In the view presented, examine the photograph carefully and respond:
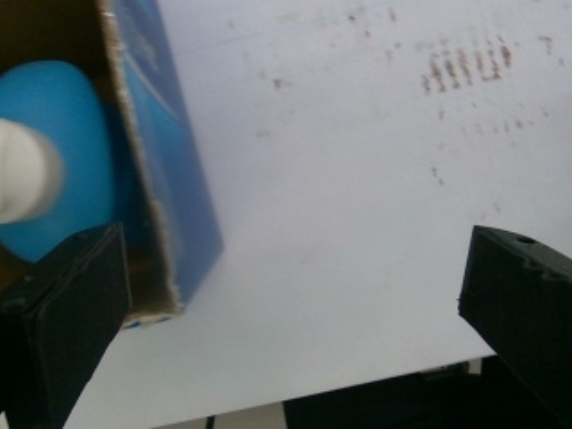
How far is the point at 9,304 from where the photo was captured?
0.059 m

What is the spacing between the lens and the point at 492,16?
31.5 cm

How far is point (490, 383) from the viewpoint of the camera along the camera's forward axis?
1.632 feet

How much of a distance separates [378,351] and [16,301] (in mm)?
316

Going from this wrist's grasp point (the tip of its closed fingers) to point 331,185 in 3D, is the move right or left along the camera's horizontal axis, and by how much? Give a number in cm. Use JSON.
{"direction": "right", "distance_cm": 3.6}

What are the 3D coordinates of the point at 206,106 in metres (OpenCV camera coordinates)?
(-0.063, -0.086, 0.303)

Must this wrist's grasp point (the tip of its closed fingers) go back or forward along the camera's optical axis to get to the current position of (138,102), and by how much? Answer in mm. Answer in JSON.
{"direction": "forward", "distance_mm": 38}

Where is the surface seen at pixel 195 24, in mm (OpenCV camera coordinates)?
(-70, -148, 297)

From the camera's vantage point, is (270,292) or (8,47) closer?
(8,47)

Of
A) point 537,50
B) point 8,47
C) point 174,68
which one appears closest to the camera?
point 8,47

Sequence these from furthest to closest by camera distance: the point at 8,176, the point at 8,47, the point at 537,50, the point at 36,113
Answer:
the point at 537,50 → the point at 8,47 → the point at 36,113 → the point at 8,176

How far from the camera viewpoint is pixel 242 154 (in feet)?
1.013

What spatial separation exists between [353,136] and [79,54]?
0.665ft

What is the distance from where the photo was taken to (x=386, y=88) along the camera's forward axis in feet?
1.027

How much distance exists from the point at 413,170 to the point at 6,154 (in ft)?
0.925

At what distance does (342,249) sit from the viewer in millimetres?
323

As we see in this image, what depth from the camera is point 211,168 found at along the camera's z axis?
308 millimetres

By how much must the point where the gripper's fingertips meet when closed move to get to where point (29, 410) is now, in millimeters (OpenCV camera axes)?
(-42, 25, -54)

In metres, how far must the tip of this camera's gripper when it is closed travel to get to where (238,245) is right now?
0.206

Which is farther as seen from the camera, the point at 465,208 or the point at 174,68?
the point at 465,208

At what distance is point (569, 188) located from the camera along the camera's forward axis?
334 millimetres

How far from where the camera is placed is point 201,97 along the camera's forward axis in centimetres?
30.2

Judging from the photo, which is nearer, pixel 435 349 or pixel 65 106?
pixel 65 106

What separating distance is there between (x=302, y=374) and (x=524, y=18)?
33.7 centimetres

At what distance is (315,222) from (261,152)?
0.233 ft

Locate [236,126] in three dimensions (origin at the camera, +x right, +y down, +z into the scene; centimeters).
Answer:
(-3.9, -7.0, 30.6)

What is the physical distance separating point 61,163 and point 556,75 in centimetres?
36.3
